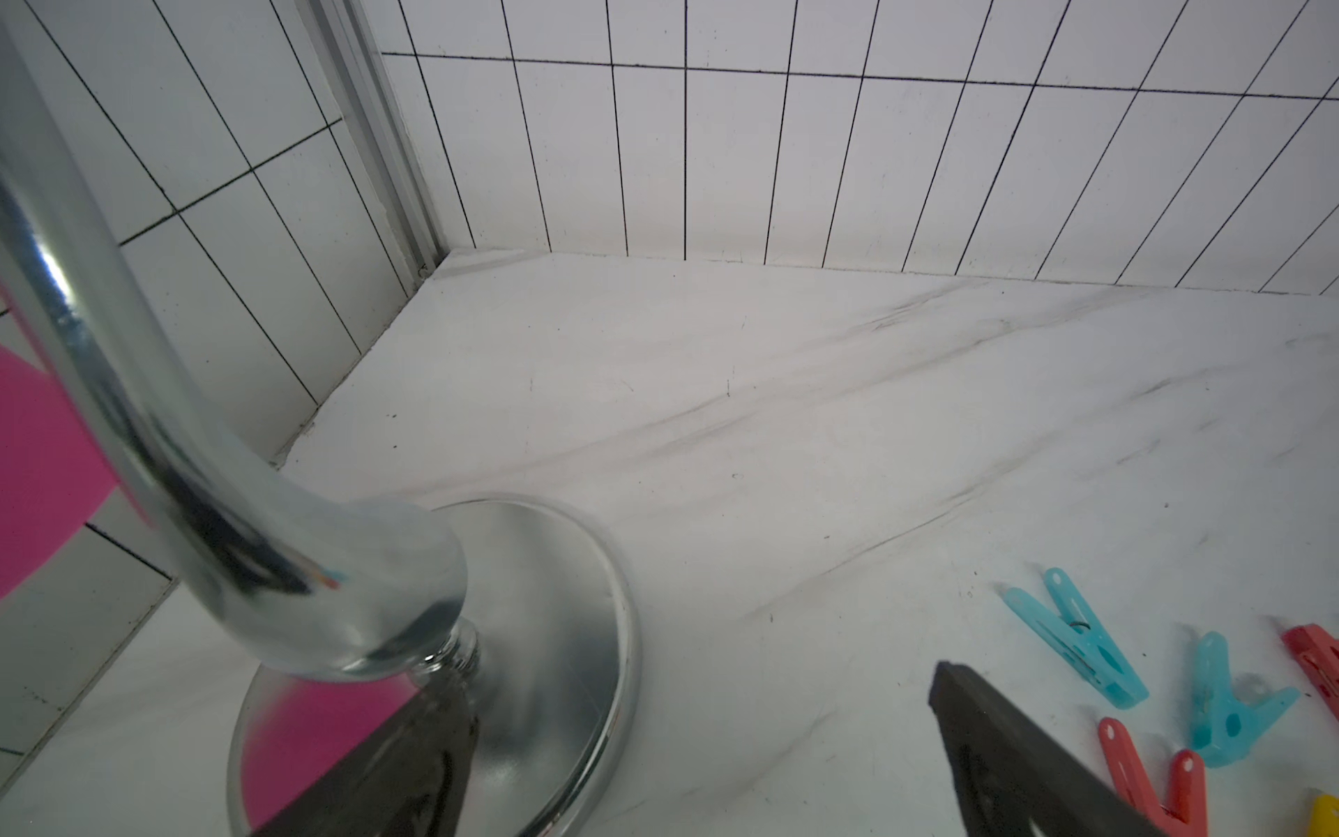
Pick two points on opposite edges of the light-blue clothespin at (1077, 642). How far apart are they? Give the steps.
True size ≈ 2.4 cm
Endpoints: (1063, 657), (1099, 621)
Size in the image = √((1099 - 1063)² + (657 - 621)²) = 51 px
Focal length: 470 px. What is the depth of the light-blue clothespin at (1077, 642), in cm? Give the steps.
Distance = focal length · true size / size in the image = 470 · 2.4 / 51 = 22.1 cm
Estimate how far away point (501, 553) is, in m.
0.209
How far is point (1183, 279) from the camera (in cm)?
43.5
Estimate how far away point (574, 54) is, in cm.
35.1
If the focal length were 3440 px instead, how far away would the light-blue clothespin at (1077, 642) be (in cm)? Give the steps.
Distance = focal length · true size / size in the image = 3440 · 2.4 / 51 = 161.9 cm
